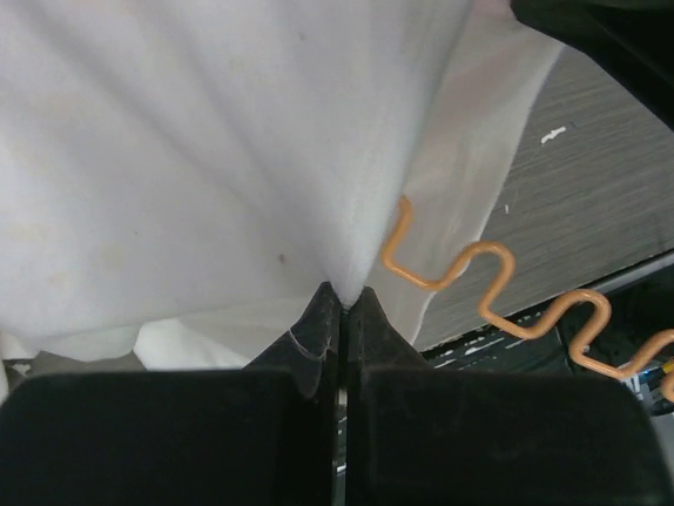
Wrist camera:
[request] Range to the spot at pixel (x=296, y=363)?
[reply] Around 8.6 centimetres.
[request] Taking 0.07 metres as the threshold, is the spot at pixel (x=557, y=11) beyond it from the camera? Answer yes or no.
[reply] Yes.
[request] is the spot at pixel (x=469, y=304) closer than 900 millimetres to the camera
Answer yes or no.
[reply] Yes.
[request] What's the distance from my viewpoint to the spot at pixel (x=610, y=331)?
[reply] Somewhere near 44.7 centimetres.
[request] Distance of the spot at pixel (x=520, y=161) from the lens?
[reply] 43.6 centimetres, roughly.
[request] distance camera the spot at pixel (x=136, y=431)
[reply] Somewhere near 3.3 centimetres.
